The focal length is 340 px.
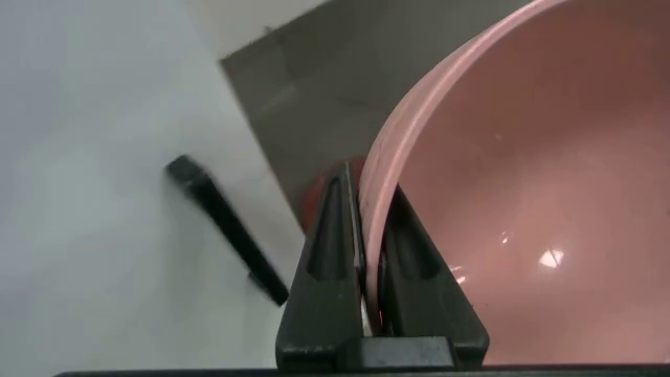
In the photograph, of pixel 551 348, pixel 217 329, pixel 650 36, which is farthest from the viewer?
pixel 217 329

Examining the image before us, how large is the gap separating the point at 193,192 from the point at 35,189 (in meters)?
0.057

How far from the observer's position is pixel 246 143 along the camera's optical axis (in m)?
0.182

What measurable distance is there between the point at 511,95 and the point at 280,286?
170 mm

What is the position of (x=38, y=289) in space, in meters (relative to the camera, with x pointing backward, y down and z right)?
(-0.133, 0.038, -0.116)

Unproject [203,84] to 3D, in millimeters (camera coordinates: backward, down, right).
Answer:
(-154, -49, -57)

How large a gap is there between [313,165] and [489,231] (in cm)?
12.1

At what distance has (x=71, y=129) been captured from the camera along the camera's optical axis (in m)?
0.123

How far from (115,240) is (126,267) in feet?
0.052

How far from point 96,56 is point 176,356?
162 millimetres

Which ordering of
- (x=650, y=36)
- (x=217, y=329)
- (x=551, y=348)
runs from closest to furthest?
(x=650, y=36) → (x=551, y=348) → (x=217, y=329)

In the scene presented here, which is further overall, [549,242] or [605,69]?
[549,242]

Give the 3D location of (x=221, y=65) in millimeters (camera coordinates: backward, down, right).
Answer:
(-160, -60, -51)

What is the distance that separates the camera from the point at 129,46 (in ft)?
0.417

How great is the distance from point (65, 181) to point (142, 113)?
38mm

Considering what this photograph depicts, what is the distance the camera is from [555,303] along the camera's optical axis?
5.85 inches

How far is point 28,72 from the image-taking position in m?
0.109

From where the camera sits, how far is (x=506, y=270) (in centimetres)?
15.2

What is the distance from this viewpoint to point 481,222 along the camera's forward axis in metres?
0.151

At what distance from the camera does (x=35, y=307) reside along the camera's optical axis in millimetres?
134

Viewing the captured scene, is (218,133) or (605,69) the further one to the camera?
(218,133)

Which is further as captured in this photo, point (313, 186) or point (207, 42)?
point (313, 186)

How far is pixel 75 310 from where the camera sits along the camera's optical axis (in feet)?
0.480
